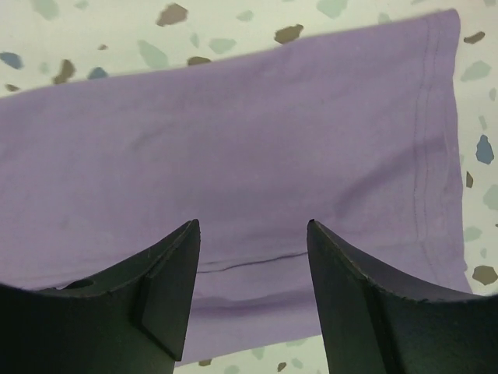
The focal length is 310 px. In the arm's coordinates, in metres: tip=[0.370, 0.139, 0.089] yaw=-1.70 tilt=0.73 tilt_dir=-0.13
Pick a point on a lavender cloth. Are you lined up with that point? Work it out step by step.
Lavender cloth: pixel (331, 128)
Where the gripper would land, going straight down: (253, 201)
Gap right in the picture ≈ 0.055 m
Gap up in the picture ≈ 0.052 m
Picture right, in the arm's axes = (cos(yaw), sin(yaw)) = (cos(-1.70), sin(-1.70)) = (-0.129, -0.992)
Picture up, in the arm's axes = (-sin(yaw), cos(yaw)) = (0.992, -0.129)
Move = gap right × picture right + gap up × picture up = 0.055 × (-0.129, -0.992) + 0.052 × (0.992, -0.129) = (0.044, -0.061) m
Target = tip + move = (0.370, 0.139) + (0.044, -0.061) = (0.414, 0.078) m
Distance to move = √(0.044² + (-0.061)²) = 0.075 m
Lined up (within 0.02 m)? 0.075 ≥ 0.02, so no
